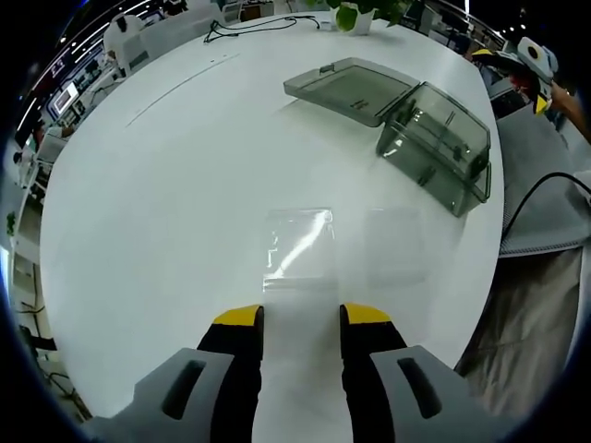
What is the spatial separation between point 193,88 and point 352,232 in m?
0.343

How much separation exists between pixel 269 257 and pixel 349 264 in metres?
0.058

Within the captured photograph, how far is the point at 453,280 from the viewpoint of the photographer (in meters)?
0.125

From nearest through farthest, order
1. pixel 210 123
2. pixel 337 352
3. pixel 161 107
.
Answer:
pixel 337 352 < pixel 210 123 < pixel 161 107

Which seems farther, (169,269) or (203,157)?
(203,157)

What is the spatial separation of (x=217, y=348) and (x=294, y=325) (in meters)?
0.066

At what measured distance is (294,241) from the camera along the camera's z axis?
0.462 feet

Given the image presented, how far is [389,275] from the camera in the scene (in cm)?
13.0

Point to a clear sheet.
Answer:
(298, 244)

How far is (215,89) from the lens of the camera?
0.230 m

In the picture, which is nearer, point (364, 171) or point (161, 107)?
point (364, 171)

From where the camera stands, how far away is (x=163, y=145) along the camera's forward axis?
0.612ft

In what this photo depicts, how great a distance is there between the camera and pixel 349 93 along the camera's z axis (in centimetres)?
17.7

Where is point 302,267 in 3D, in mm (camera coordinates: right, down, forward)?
(2, 33, 134)

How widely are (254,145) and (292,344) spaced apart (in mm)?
175

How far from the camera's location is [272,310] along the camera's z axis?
0.122m

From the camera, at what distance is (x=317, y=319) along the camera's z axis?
4.69 inches

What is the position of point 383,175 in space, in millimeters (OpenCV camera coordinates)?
(77, -41, 163)
